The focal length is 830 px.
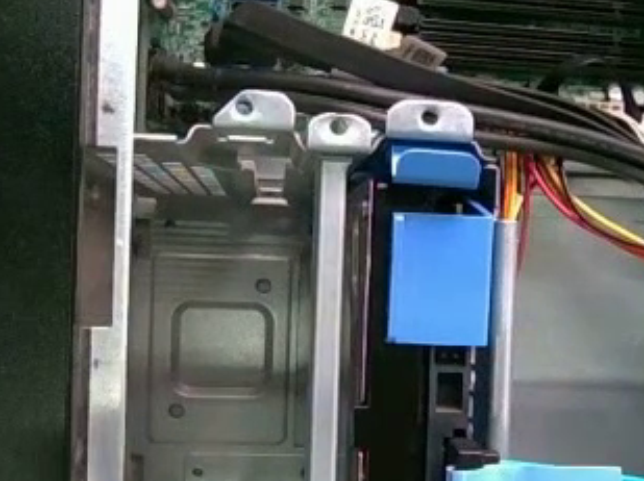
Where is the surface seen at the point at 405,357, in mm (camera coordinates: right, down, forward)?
(17, 24, 165)

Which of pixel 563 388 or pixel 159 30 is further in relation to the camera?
pixel 563 388

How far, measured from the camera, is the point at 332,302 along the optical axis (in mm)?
165

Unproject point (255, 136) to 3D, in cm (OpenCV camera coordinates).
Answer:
(-1.3, -2.1, 16.8)

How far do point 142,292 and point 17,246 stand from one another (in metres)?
0.172

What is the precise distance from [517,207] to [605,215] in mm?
93

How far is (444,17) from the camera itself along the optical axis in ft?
0.991

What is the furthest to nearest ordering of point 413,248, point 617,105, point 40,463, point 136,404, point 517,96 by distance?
point 136,404 > point 617,105 > point 517,96 > point 413,248 > point 40,463

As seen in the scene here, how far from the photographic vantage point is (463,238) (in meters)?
0.163

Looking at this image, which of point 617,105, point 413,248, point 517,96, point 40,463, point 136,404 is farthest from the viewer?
point 136,404

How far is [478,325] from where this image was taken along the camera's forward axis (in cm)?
16.3

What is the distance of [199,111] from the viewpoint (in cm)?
28.9

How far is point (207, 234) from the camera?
0.313 metres

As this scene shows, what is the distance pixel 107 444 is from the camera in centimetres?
14.8

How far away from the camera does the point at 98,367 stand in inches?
5.84

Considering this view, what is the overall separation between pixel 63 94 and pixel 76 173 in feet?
0.044

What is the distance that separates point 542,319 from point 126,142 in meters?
0.219

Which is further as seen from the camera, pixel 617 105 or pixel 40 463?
pixel 617 105

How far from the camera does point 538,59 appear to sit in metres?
0.302

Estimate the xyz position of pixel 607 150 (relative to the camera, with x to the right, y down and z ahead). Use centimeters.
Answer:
(8.6, -2.7, 24.6)

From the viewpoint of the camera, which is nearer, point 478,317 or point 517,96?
point 478,317

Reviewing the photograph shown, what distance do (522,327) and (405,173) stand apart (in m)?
0.181

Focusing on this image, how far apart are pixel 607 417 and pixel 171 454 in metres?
0.173
